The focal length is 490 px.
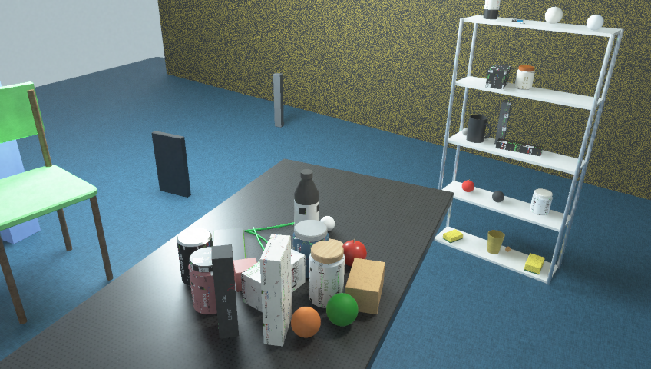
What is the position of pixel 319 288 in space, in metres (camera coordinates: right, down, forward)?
(-0.012, 0.210, 0.993)

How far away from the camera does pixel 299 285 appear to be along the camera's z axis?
1.08 m

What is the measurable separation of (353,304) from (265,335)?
17.7 cm

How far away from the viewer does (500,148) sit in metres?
2.28

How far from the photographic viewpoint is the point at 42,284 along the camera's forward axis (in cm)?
223.4

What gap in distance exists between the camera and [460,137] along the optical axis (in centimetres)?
241.7

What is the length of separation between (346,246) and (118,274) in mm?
1585

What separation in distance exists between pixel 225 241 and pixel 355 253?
33.7 cm

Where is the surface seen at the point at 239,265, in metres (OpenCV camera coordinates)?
(-0.187, 0.175, 1.065)

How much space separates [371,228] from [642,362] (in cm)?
133.9

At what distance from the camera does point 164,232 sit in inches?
104.55

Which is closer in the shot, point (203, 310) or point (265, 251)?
point (265, 251)

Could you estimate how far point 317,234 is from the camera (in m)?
1.07

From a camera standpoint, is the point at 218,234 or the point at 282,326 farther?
the point at 218,234

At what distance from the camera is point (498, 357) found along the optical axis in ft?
6.18

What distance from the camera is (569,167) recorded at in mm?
2104

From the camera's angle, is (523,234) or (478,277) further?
(523,234)
